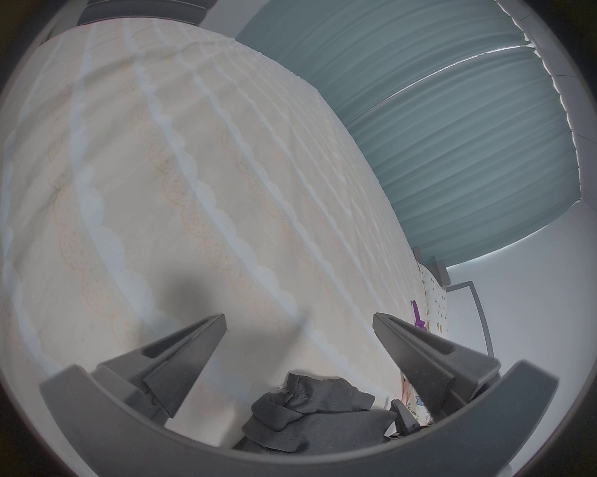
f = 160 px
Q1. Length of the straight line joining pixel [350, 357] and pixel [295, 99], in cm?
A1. 59.0 cm.

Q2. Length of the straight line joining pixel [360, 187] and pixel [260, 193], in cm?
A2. 42.3 cm.

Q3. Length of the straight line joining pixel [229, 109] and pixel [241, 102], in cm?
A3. 4.2 cm.

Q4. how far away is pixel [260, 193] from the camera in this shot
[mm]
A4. 157 mm.

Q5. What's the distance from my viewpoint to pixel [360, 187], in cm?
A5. 48.4 cm.

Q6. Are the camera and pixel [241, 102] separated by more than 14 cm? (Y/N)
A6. Y.

